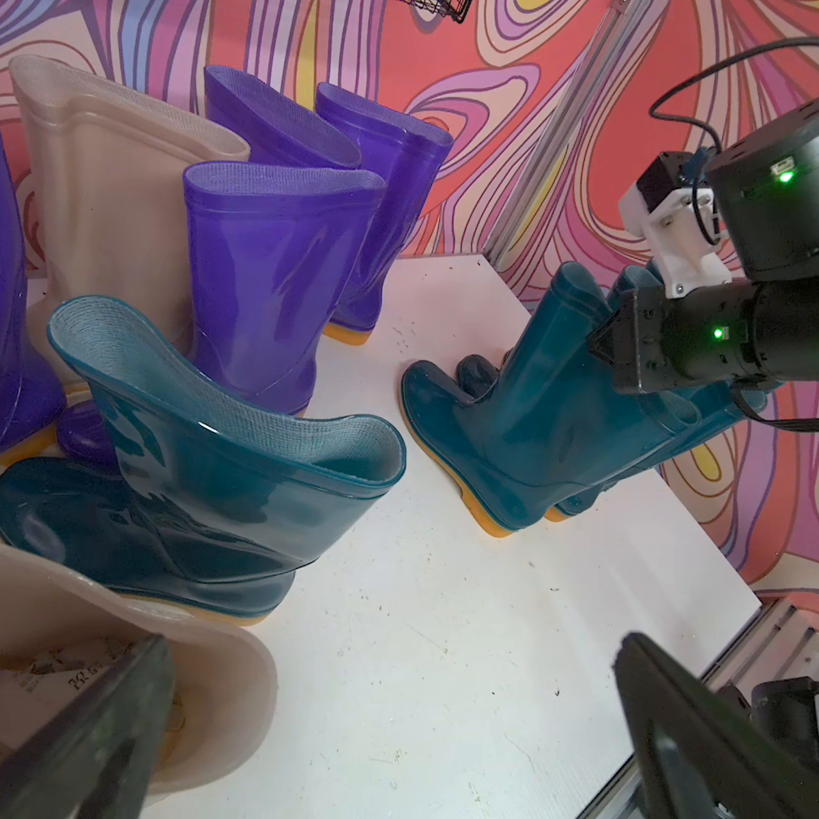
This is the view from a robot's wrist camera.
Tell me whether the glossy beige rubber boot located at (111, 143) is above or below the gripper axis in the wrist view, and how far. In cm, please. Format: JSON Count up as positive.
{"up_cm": 9.6}
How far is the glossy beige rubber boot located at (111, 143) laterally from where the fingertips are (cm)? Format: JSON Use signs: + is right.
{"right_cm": -20.6}
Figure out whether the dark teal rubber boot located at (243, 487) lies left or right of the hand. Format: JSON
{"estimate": "left"}
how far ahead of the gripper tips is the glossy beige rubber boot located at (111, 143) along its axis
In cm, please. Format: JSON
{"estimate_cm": 31.6}
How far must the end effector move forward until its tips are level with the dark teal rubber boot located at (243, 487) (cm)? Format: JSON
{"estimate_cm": 11.7}
